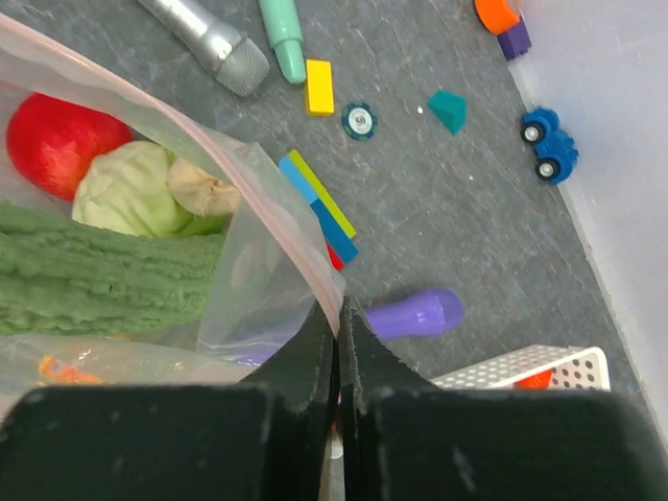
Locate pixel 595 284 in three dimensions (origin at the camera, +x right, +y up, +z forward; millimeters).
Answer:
(351, -46, 595)

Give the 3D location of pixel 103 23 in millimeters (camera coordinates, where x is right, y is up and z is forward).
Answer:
(-191, 189, 376)

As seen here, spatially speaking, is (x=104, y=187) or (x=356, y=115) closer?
(x=104, y=187)

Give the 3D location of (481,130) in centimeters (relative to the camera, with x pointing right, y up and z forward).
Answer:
(17.4, 14.1, 52.7)

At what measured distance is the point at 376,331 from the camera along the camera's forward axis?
0.427 metres

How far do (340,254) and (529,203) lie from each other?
0.918 ft

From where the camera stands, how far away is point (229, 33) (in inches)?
14.71

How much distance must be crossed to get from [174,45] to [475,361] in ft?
1.463

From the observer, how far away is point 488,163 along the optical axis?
1.736 ft

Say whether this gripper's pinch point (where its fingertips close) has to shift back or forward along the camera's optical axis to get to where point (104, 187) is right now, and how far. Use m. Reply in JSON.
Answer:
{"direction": "forward", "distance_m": 0.121}

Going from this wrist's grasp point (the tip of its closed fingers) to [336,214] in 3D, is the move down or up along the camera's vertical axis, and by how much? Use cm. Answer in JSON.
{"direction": "up", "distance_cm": 5.0}

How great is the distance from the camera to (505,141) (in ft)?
1.774

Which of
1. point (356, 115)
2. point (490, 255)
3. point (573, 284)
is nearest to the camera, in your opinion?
point (356, 115)

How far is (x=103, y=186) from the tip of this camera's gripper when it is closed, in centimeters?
19.3

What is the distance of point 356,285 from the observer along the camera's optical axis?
1.496ft

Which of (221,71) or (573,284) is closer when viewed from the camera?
(221,71)

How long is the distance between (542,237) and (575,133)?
0.450ft

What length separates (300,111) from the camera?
440mm

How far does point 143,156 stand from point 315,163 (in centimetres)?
19.8

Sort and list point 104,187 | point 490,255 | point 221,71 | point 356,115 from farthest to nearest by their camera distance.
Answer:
point 490,255 > point 356,115 > point 221,71 > point 104,187

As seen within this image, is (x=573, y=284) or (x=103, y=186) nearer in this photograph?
(x=103, y=186)

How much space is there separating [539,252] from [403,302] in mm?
223

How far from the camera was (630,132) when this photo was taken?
1.637 feet

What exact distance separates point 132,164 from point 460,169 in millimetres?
361

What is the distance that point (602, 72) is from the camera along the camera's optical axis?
49.3 cm

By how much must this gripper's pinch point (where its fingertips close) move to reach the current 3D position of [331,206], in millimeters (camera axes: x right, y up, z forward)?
(-3, 58, 265)

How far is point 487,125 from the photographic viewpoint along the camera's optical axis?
0.531 meters
